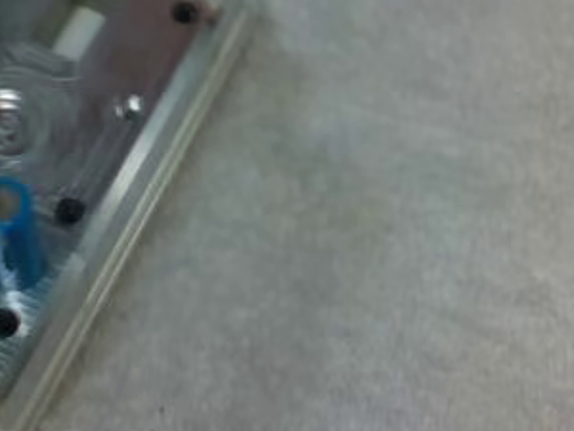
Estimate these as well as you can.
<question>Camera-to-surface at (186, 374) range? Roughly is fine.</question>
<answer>It's roughly 0.44 m from the lens.</answer>
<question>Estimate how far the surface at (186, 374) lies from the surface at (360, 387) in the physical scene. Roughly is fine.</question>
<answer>It comes to 0.07 m.</answer>
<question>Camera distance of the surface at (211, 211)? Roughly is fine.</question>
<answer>Its depth is about 0.47 m.</answer>
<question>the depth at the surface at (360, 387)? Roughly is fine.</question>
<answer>It's roughly 0.44 m from the lens.</answer>
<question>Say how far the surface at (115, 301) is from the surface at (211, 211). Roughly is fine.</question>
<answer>They're about 0.05 m apart.</answer>
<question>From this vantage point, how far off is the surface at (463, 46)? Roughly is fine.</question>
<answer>It's 0.52 m away.</answer>
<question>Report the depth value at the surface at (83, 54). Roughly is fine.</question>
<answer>Approximately 0.43 m.</answer>
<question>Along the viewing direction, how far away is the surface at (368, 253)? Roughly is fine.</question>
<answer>Close to 0.47 m.</answer>
